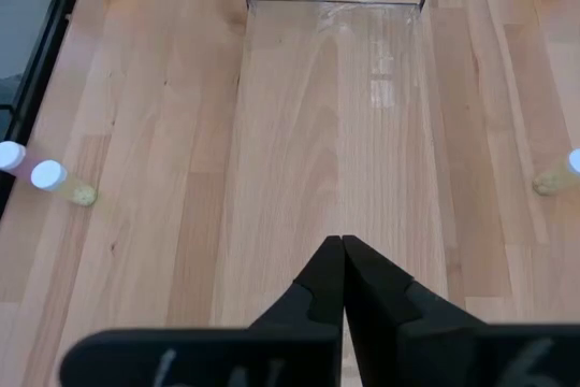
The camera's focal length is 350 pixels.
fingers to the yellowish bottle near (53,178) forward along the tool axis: 20.0 centimetres.
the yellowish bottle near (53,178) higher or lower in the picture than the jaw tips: Higher.
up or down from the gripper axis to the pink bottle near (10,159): Down.
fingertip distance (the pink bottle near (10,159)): 35.5 centimetres.
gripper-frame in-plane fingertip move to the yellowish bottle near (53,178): Left 24.0 centimetres, down 4.1 centimetres.
